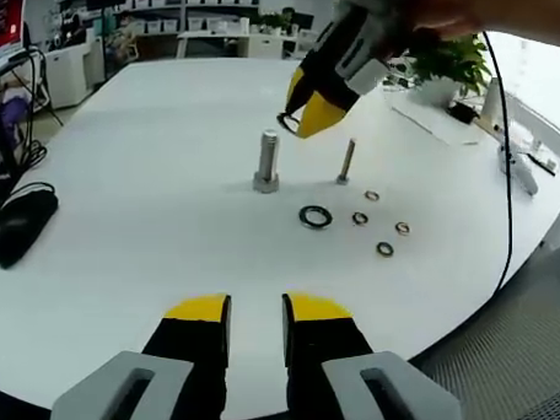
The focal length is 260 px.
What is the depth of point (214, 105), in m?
0.531
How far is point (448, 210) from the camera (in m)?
0.283
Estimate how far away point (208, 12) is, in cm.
425.6
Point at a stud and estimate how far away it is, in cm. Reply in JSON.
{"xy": [267, 161], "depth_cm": 28.2}
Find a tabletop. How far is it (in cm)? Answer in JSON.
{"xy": [151, 225], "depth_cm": 24.4}
